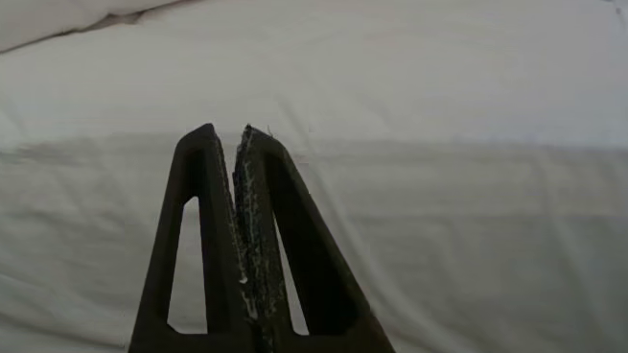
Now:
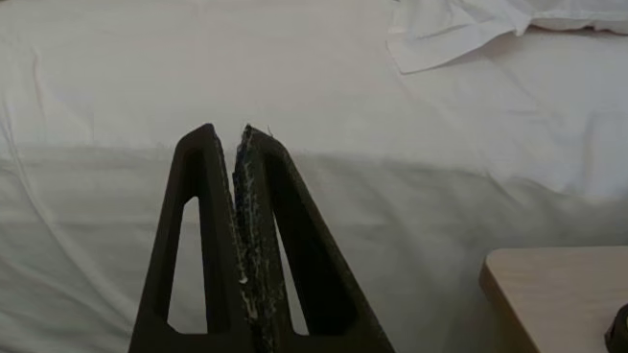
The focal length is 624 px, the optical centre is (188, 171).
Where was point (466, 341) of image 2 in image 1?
out of view
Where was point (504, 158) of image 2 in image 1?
out of view
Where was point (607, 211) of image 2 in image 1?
out of view
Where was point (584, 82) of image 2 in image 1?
out of view
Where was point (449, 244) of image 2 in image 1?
out of view
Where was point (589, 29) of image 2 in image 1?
out of view
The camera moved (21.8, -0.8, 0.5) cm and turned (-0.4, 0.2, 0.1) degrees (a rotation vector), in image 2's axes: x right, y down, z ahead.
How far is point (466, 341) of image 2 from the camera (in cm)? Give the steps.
Same point in image 1: out of view, so can't triangulate
Depth by eye ≈ 50.6 cm
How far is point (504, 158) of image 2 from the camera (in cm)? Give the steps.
Same point in image 1: out of view, so can't triangulate
Depth by eye ≈ 44.6 cm
